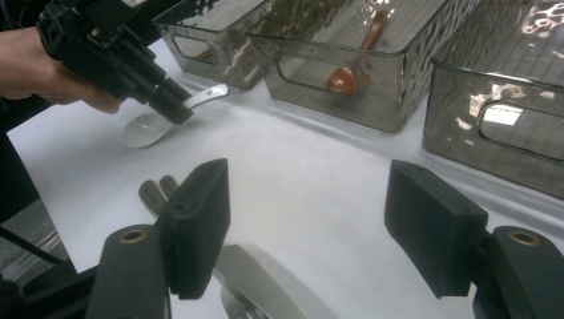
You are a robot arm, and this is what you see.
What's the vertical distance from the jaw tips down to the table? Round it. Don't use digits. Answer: Four inches
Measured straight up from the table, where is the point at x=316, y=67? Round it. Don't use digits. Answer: Zero inches
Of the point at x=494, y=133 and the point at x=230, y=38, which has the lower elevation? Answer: The point at x=494, y=133
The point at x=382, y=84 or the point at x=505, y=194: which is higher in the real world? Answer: The point at x=382, y=84
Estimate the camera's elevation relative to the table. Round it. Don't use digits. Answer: Seven inches
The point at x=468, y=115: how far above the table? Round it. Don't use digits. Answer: Two inches
